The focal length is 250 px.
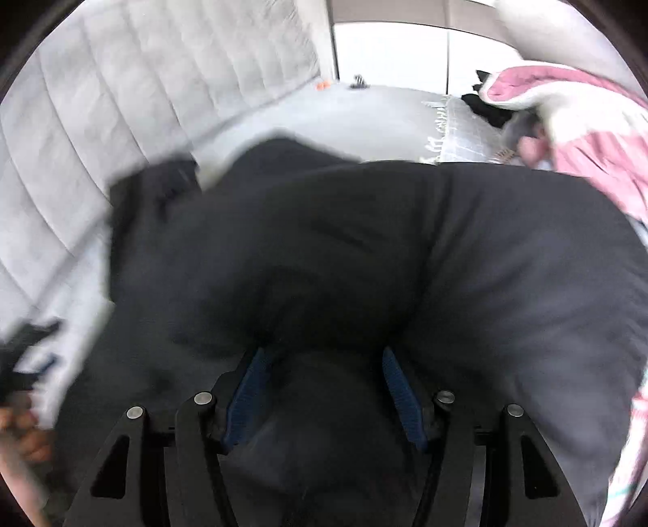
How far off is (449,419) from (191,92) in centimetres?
83.0

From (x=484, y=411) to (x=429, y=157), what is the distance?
478 mm

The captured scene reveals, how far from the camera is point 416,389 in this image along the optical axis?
8.0 centimetres

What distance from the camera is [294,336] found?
4.87 inches

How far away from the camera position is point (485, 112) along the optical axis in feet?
1.881

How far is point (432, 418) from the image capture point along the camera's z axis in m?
0.066

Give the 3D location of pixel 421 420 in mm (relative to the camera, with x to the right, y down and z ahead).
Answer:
(31, 45, 66)

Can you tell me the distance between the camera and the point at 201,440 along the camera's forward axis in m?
0.053

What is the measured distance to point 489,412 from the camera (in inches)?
2.48

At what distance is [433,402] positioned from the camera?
0.071 metres

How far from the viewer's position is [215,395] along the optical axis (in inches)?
2.95

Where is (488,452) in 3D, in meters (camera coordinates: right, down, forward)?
(0.053, 0.056, 0.052)
